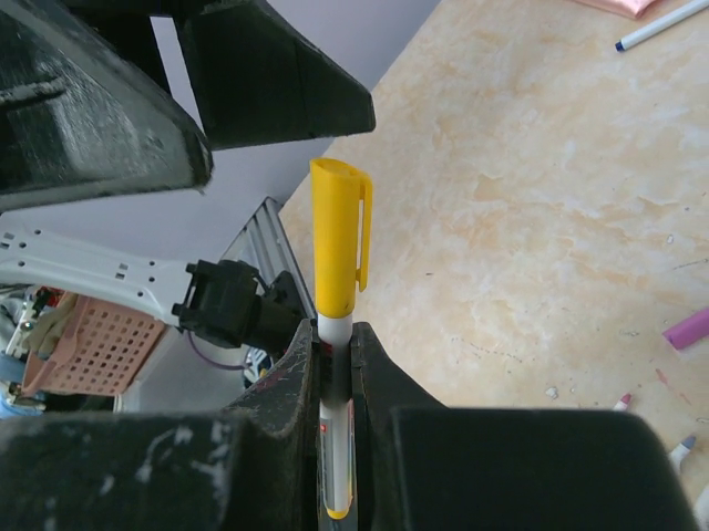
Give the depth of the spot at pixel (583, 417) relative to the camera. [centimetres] 3.4 centimetres
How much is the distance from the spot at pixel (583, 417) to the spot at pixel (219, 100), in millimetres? 164 millimetres
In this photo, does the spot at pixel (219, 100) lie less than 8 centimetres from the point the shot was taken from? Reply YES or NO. NO
